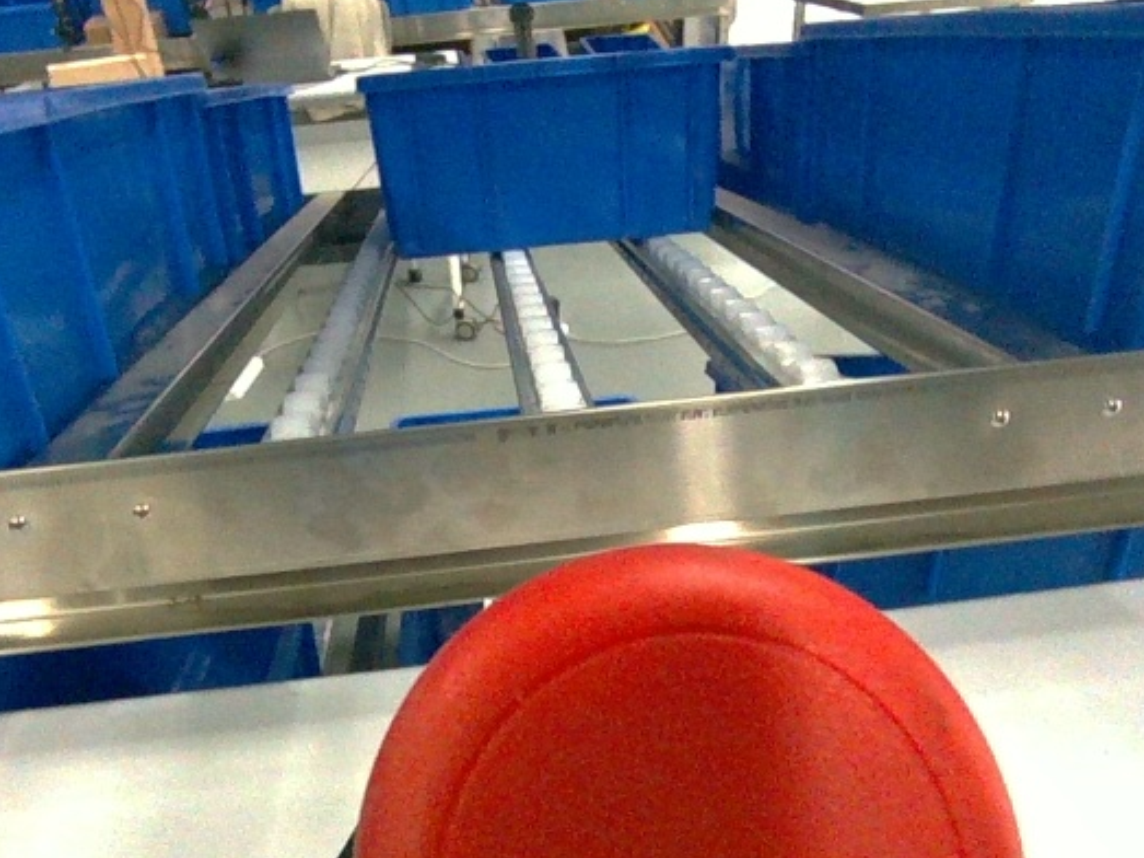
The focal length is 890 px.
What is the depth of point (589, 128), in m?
0.81
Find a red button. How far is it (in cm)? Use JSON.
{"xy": [690, 782], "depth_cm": 6.6}
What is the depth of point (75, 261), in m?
0.47
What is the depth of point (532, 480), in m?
0.41
